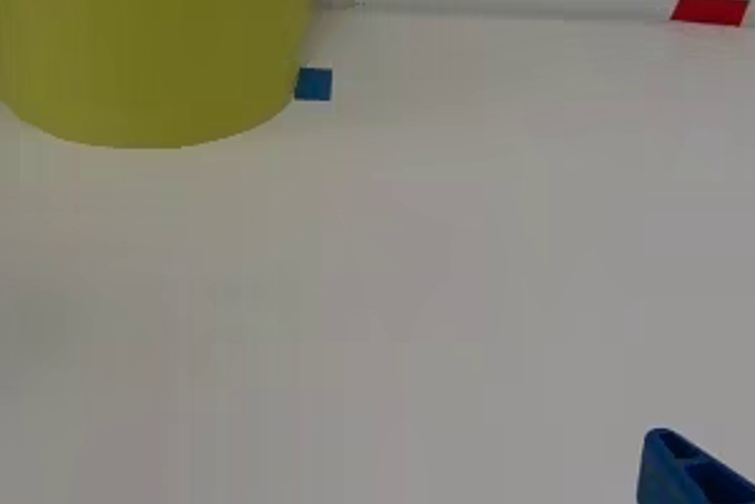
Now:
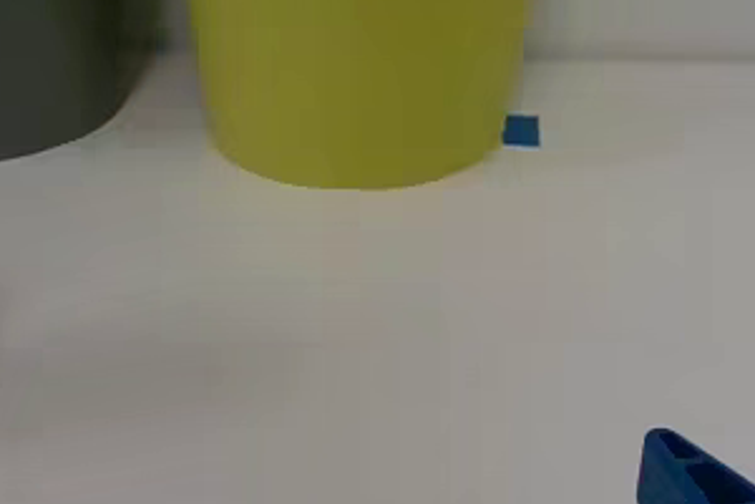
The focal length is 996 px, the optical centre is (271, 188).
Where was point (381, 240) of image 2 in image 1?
[165, 204]
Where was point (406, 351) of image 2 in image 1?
[180, 322]
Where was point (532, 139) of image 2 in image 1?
[324, 93]
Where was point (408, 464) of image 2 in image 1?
[173, 440]
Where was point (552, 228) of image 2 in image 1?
[334, 189]
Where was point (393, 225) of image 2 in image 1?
[179, 187]
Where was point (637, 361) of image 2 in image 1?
[403, 325]
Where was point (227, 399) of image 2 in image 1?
out of view
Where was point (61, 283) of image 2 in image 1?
out of view
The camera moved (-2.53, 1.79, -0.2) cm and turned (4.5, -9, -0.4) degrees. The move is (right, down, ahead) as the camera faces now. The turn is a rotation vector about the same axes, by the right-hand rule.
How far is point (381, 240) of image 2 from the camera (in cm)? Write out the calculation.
Same point in image 1: (165, 204)
Lens distortion: small
Corrected for the turn = (165, 204) rotated by (-4.5, 9, 0.4) degrees = (321, 282)
Disparity in x = 321 - 381 = -60 px
Pixels from centre = 321 - 271 = 50 px
Depth = (focal length * move right - pixels from centre * move ahead) / disparity = (996 * (-2.53) - 50 * (-0.2)) / (-60) = (-2519.88 - (-10)) / (-60) = -2509.88 / (-60) = 41.8 cm
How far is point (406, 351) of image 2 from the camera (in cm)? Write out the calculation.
Same point in image 1: (180, 322)
Lens distortion: small
Corrected for the turn = (180, 322) rotated by (-4.5, 9, 0.4) degrees = (335, 402)
Disparity in x = 335 - 406 = -71 px
Pixels from centre = 335 - 271 = 64 px
Depth = (focal length * move right - pixels from centre * move ahead) / disparity = (996 * (-2.53) - 64 * (-0.2)) / (-71) = (-2519.88 - (-12.8)) / (-71) = -2507.08 / (-71) = 35.3 cm
